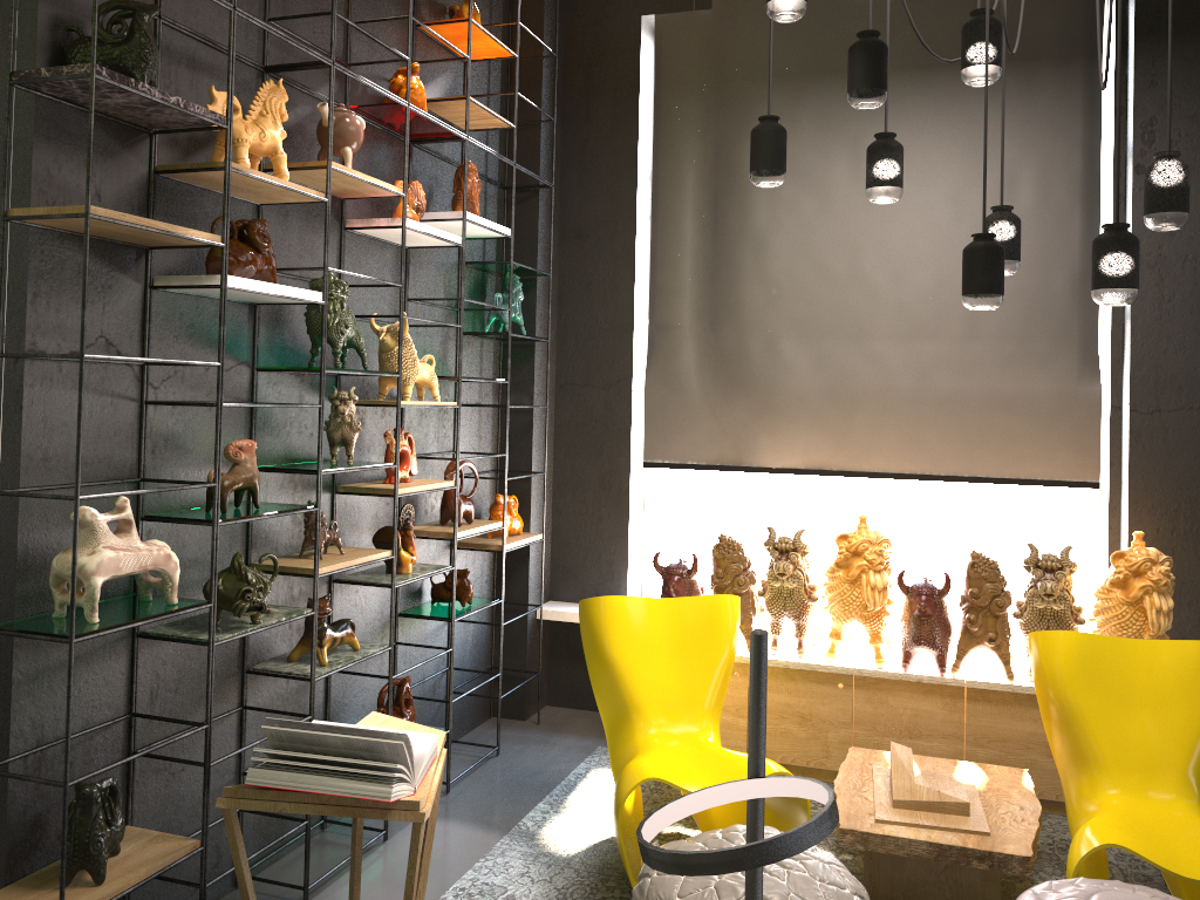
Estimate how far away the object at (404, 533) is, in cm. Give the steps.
Edges: (404, 504), (408, 573)
Actual size ≈ 27.4 cm
Apparent size = sqrt((408 - 404)^2 + (573 - 504)^2) = 69 px
Focal length ≈ 1040 px
Depth = focal length * actual size / apparent size = 1040 * 27.4 / 69 = 413.0 cm
